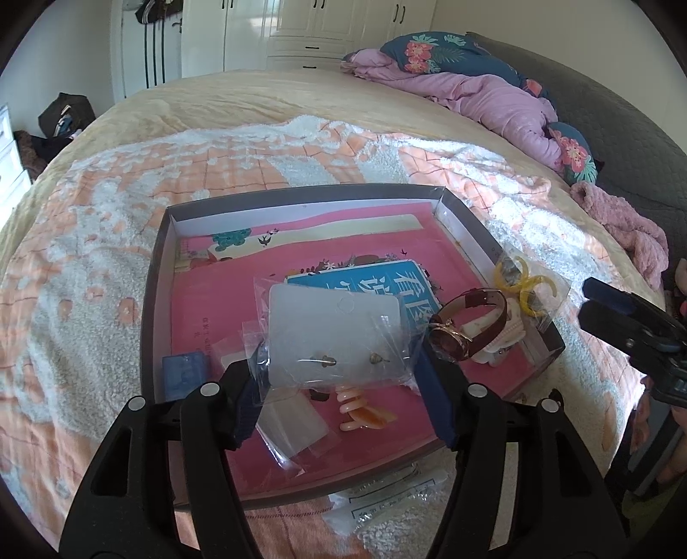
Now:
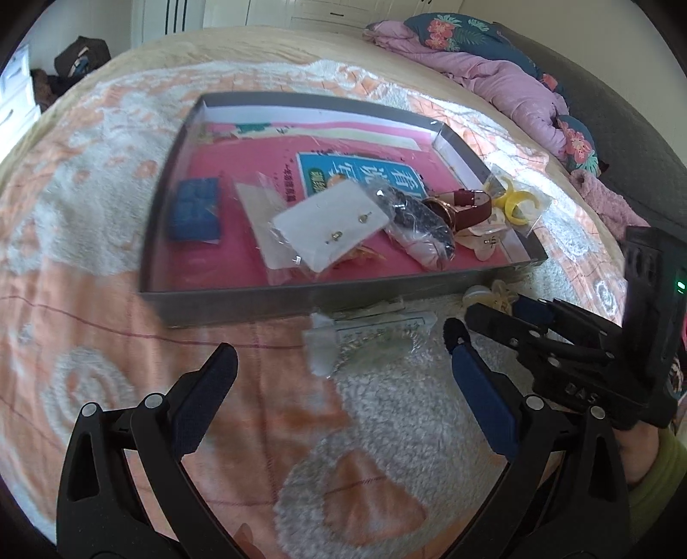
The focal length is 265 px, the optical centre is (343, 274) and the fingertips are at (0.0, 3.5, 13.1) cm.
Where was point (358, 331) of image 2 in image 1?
[372, 508]
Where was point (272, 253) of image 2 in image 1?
[280, 445]
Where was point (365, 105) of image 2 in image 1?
[355, 188]
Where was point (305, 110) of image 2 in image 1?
[288, 207]
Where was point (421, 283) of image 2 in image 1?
[432, 446]
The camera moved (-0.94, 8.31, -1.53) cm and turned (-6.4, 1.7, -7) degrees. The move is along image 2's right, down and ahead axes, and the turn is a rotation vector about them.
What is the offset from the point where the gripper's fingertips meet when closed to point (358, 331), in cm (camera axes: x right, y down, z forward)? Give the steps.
Same point in image 1: (372, 508)
Lens distortion: too large to triangulate
Depth: about 12.6 cm
Right of the camera = (x - centre x) * depth / focal length = (358 - 343) * 12.6 / 265 = 0.7 cm
Down from the camera = (y - centre y) * depth / focal length = (331 - 274) * 12.6 / 265 = 2.7 cm
Offset = (right, down, depth) - fingertips = (0.7, 2.7, 12.6) - (0.0, 3.5, 13.1) = (0.7, -0.8, -0.5) cm
Is that point where the fingertips would close? yes
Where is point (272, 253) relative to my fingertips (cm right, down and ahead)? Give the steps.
Same point in image 1: (280, 445)
Lens distortion: too large to triangulate
Depth: about 13.9 cm
Right of the camera = (x - centre x) * depth / focal length = (272 - 343) * 13.9 / 265 = -3.7 cm
Down from the camera = (y - centre y) * depth / focal length = (253 - 274) * 13.9 / 265 = -1.1 cm
Offset = (right, down, depth) - fingertips = (-3.7, -1.1, 13.9) - (0.0, 3.5, 13.1) = (-3.7, -4.6, 0.8) cm
Is that point where the fingertips would close? no
